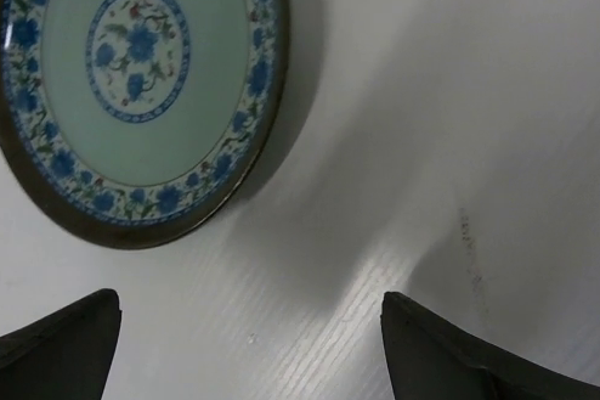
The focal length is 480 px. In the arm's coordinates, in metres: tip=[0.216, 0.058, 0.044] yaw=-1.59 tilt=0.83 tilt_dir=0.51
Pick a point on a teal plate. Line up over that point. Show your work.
Teal plate: pixel (140, 83)
Spot straight below the gripper: (293, 281)
Gap right in the image ≈ -0.067 m
Gap up in the image ≈ 0.075 m
Image right, in the arm's axes = (cos(yaw), sin(yaw)) = (cos(-1.59), sin(-1.59)) = (-0.019, -1.000)
Image up, in the arm's axes = (-sin(yaw), cos(yaw)) = (1.000, -0.019)
Move = gap right × image right + gap up × image up = -0.067 × (-0.019, -1.000) + 0.075 × (1.000, -0.019) = (0.076, 0.066) m
Target = tip + move = (0.216, 0.058) + (0.076, 0.066) = (0.292, 0.124) m
Distance to move = √(0.076² + 0.066²) = 0.101 m
Already lined up (within 0.02 m)? 0.101 ≥ 0.02, so no
